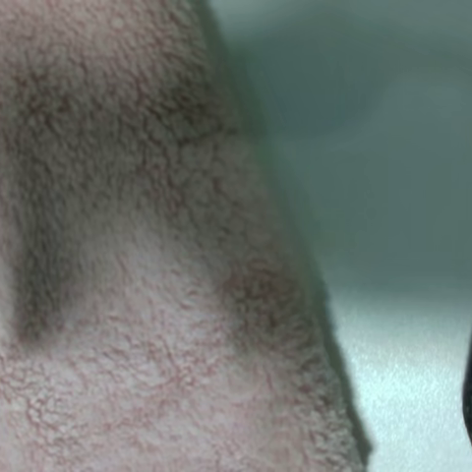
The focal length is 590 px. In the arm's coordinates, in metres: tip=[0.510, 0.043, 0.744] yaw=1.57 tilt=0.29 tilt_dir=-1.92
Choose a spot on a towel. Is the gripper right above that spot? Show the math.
Towel: at (83, 230)
Where the gripper would land: (221, 385)
Error right in the image: about -0.030 m
Error up in the image: about 0.031 m
Image right, in the arm's axes = (cos(yaw), sin(yaw)) = (cos(1.57), sin(1.57)) = (0.001, 1.000)
Image up, in the arm's axes = (-sin(yaw), cos(yaw)) = (-1.000, 0.001)
Move = error right * image right + error up * image up = -0.030 * (0.001, 1.000) + 0.031 * (-1.000, 0.001) = (-0.031, -0.030) m
New position = tip + move = (0.510, 0.043) + (-0.031, -0.030) = (0.479, 0.013) m
Distance to move = sqrt((-0.031)^2 + (-0.030)^2) = 0.043 m
Lined up (within 0.02 m)? 0.043 >= 0.02, so no
